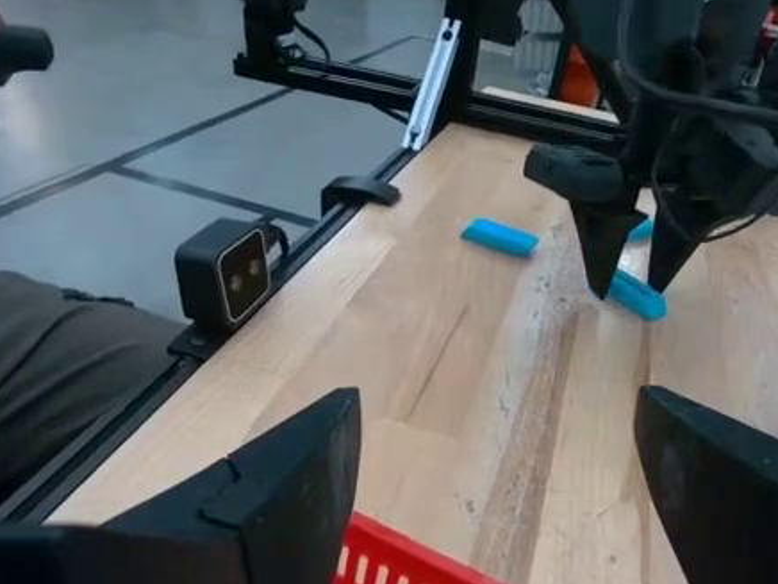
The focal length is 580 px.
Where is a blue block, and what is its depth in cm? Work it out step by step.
Pixel: (504, 238)
Edge pixels: (468, 227), (534, 249)
Apparent span = √((534 - 468)² + (249 - 227)²) = 70 px
Physical span ≈ 5.3 cm
Depth = focal length · physical span / apparent span = 580 · 5.3 / 70 = 43.9 cm
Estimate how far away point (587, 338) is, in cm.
36.3
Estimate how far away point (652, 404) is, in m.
0.10
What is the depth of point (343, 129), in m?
2.77
